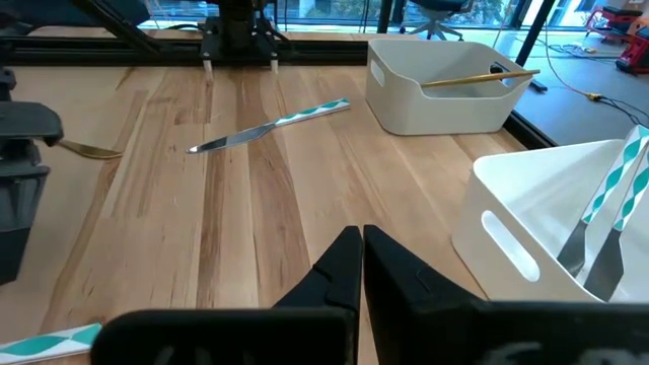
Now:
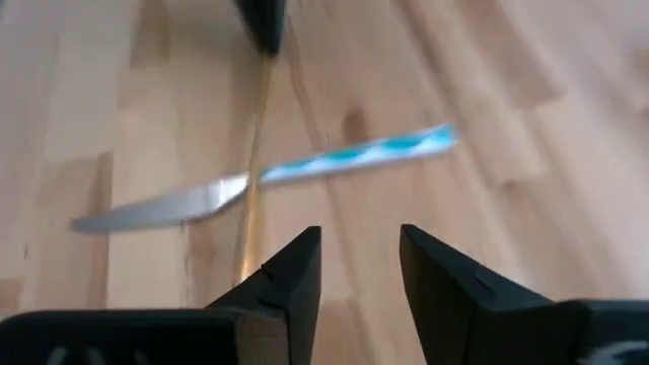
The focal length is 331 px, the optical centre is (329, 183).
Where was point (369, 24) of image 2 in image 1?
[168, 226]
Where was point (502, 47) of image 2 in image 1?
[278, 256]
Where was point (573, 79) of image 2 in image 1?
hidden
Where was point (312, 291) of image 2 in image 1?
on the gripper
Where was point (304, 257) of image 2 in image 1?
on the gripper
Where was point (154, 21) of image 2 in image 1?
out of view
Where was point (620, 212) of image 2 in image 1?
out of view
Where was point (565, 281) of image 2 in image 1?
out of view
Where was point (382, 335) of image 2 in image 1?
out of view
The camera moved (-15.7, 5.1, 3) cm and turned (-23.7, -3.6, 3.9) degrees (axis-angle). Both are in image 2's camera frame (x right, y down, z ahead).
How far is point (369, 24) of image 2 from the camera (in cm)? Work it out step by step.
In image 1: (168, 226)
Lens distortion: small
Corrected for the turn = (168, 226) rotated by (23.7, 3.6, -3.9) degrees = (188, 97)
Shift in x = 188 - 369 = -181 px
Pixels from centre = 188 - 329 = -141 px
Depth = (focal length × move right - pixels from centre × move ahead) / shift = (331 × (-15.7) - (-141) × 3) / (-181) = (-5196.7 - (-423)) / (-181) = -4773.7 / (-181) = 26.4 cm
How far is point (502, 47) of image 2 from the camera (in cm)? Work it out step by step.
In image 1: (278, 256)
Lens distortion: small
Corrected for the turn = (278, 256) rotated by (23.7, 3.6, -3.9) degrees = (300, 120)
Shift in x = 300 - 502 = -202 px
Pixels from centre = 300 - 329 = -29 px
Depth = (focal length × move right - pixels from centre × move ahead) / shift = (331 × (-15.7) - (-29) × 3) / (-202) = (-5196.7 - (-87)) / (-202) = -5109.7 / (-202) = 25.3 cm
